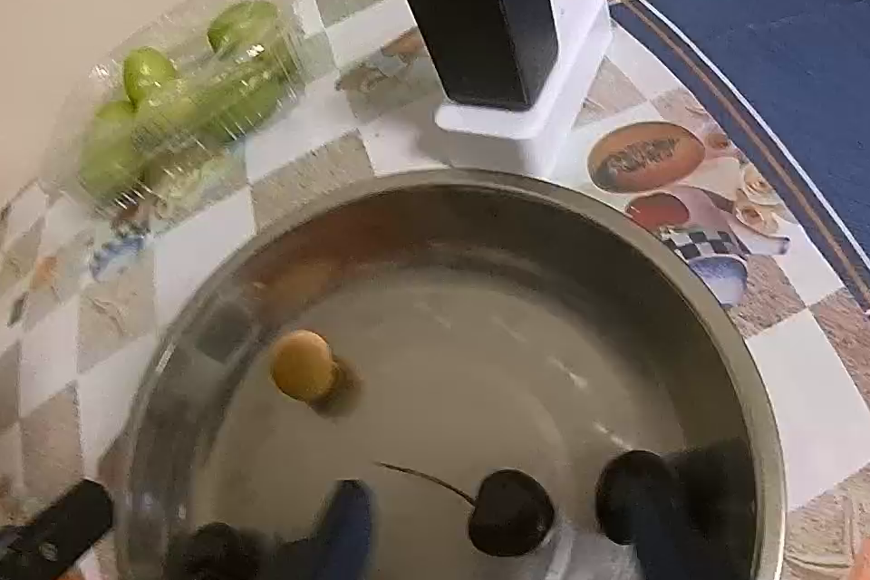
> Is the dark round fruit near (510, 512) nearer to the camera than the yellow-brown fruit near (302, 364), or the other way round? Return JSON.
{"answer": "dark round fruit"}
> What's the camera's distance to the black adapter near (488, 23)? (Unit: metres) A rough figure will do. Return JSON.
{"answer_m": 0.17}
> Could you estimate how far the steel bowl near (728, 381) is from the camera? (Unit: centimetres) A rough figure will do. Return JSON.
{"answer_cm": 15}
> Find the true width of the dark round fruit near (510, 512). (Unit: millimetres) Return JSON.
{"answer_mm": 25}
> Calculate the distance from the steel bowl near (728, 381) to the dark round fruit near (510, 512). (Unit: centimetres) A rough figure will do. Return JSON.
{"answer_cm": 7}
